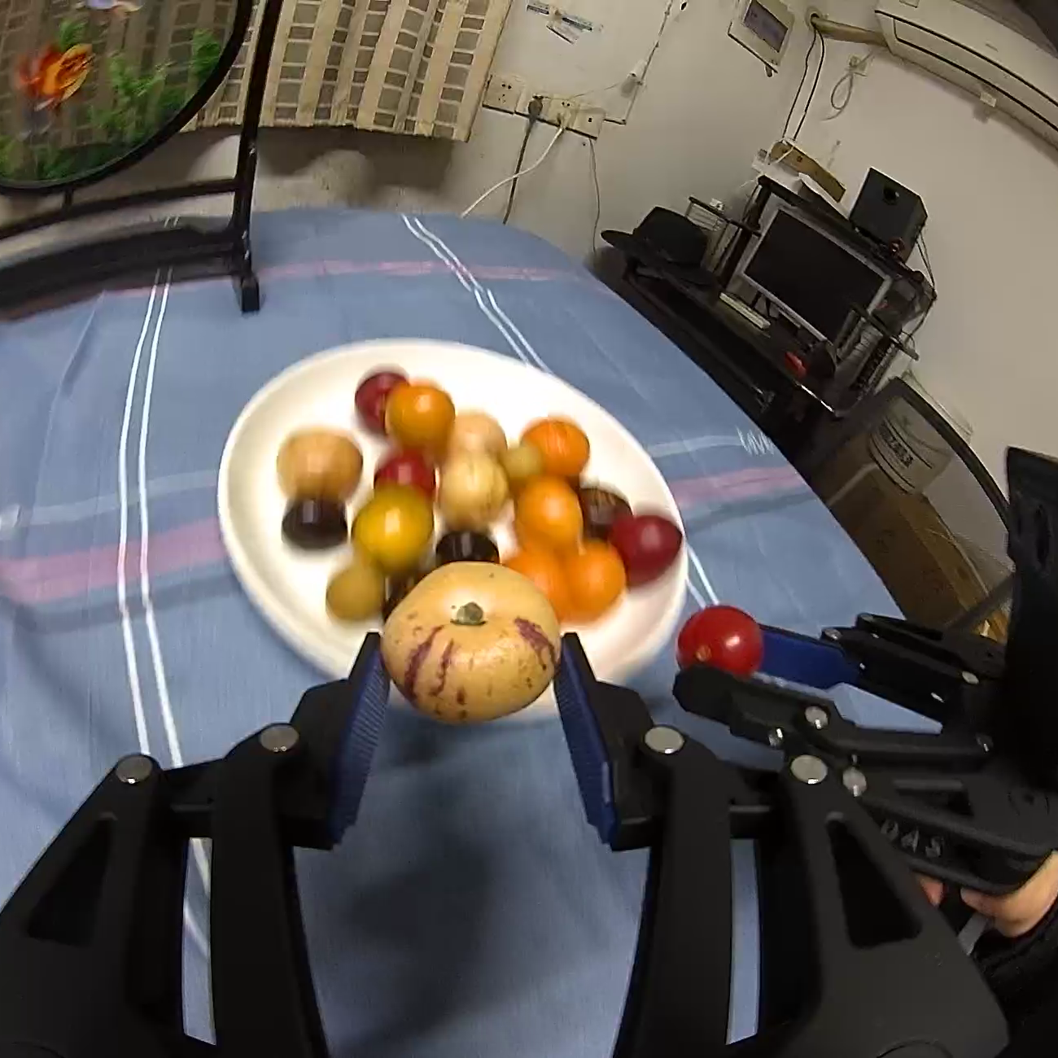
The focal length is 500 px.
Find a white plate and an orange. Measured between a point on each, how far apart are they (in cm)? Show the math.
White plate: at (281, 578), depth ≈ 21.0 cm
Orange: at (561, 446), depth ≈ 28.6 cm
Difference in the image plane ≈ 15.3 cm
Depth difference = 28.6 - 21.0 = 7.6 cm
Distance = √(difference in the image plane² + depth difference²) = √(15.3² + 7.6²) = 17.1 cm
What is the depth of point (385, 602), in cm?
21.1
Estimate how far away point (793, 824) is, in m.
0.055
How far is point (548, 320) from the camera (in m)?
0.457
